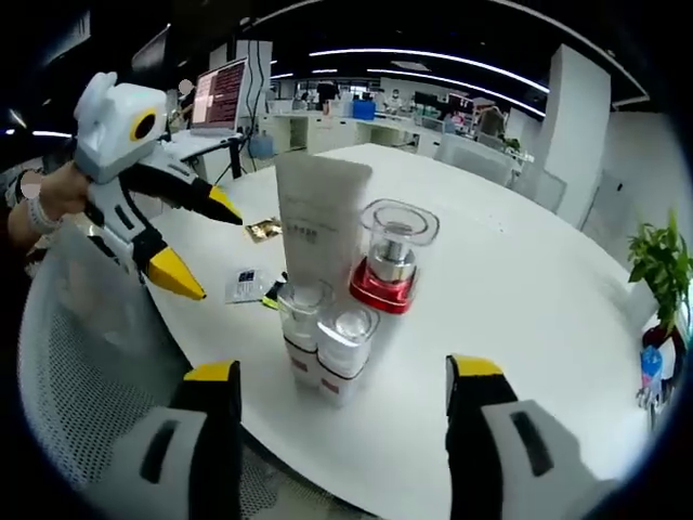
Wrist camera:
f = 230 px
please estimate depth for point (285, 416)
[centimeters] Just the number. 16.3
please estimate depth for point (297, 432)
[centimeters] Just the number. 15.2
please estimate depth for point (270, 443)
[centimeters] Just the number. 14.0
please estimate depth for point (355, 104)
[centimeters] Just the number. 234.9
please estimate depth for point (272, 241)
[centimeters] Just the number. 36.1
please estimate depth for point (404, 390)
[centimeters] Just the number. 19.0
How far is point (272, 241) located from point (270, 443)? [centimeters] Just the number. 29.6
What's the depth of point (365, 104) in this frame? [centimeters] Just the number. 233.7
